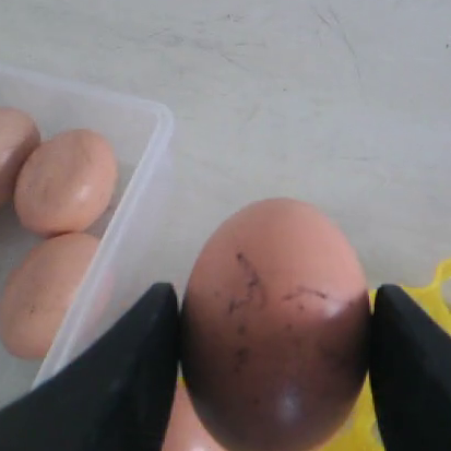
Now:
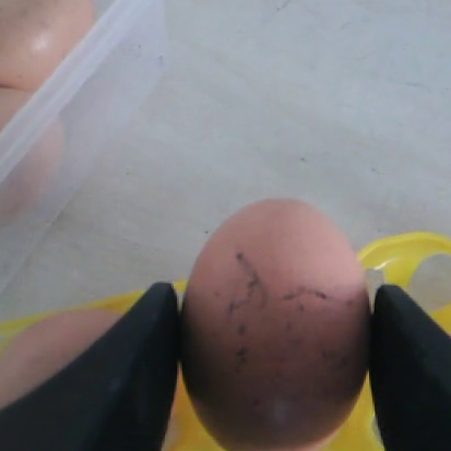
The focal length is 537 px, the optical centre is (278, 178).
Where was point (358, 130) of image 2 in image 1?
[329, 204]
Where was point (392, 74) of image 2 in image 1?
[346, 154]
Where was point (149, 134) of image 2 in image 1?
[171, 239]
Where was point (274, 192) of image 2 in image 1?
hidden
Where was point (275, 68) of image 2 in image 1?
[256, 166]
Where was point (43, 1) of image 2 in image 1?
[81, 165]
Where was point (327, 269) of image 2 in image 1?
moved
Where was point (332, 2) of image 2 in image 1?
[290, 103]
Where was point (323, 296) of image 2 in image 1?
moved
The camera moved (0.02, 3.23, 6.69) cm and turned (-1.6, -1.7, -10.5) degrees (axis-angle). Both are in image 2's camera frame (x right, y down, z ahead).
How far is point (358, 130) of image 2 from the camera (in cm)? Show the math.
Match in image 1: (329, 204)
Lens distortion: small
Corrected for the turn = (329, 204) rotated by (1.6, 1.7, 10.5) degrees = (341, 199)
Parallax in y = 199 - 130 = 69 px
Pixels from centre = 199 - 178 = 21 px
Depth = (focal length * move down - pixels from centre * move ahead) / parallax = (537 * 3.23 - 21 * 6.69) / 69 = (1734.51 - 140.49) / 69 = 1594.02 / 69 = 23.1 cm
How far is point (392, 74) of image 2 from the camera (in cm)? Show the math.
Match in image 1: (346, 154)
Lens distortion: small
Corrected for the turn = (346, 154) rotated by (1.6, 1.7, 10.5) degrees = (367, 153)
Parallax in y = 153 - 74 = 79 px
Pixels from centre = 153 - 178 = -25 px
Depth = (focal length * move down - pixels from centre * move ahead) / parallax = (537 * 3.23 - (-25) * 6.69) / 79 = (1734.51 - (-167.25)) / 79 = 1901.76 / 79 = 24.1 cm
